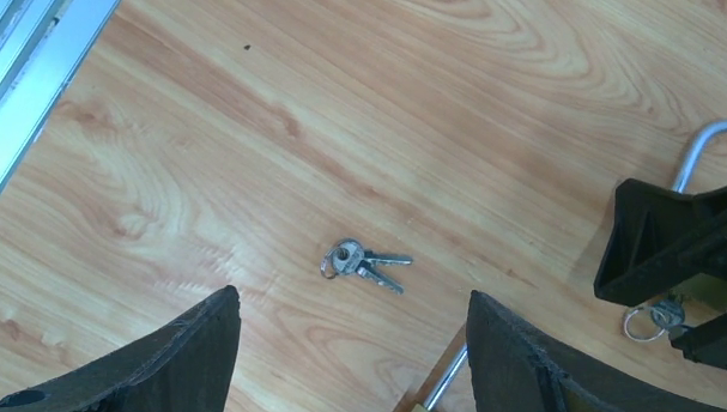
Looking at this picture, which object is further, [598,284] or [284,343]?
[284,343]

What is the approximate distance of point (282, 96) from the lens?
0.290 m

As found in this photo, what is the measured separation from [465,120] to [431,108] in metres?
0.020

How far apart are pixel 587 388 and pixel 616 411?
1.2cm

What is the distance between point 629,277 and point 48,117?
1.002ft

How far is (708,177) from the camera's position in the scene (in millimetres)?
312

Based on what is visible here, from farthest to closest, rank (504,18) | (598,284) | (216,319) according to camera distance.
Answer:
(504,18), (598,284), (216,319)

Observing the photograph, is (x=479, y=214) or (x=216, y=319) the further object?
(x=479, y=214)

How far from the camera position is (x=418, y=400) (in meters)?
0.287

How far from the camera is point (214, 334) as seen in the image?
12.0cm

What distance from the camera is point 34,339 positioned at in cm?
26.8

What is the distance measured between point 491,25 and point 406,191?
0.352 feet

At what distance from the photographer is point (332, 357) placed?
284 mm

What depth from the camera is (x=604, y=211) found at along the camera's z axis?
0.305 m

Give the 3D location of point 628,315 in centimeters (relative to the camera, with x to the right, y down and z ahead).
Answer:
(15.5, 6.4, 30.1)

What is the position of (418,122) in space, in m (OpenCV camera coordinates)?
(0.031, -0.047, 0.297)

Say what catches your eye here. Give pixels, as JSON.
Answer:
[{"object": "key ring", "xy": [654, 315]}]

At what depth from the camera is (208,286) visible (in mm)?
279
